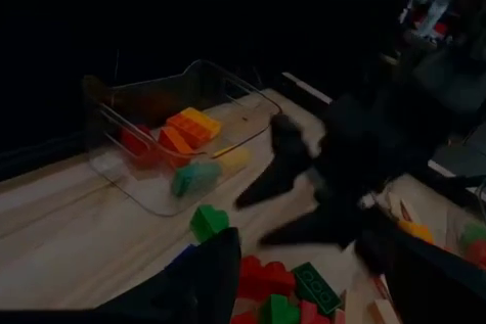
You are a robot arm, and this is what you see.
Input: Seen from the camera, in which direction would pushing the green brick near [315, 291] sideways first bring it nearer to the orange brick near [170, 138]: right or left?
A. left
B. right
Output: A. left
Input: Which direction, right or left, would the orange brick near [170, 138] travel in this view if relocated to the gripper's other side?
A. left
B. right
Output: B. right
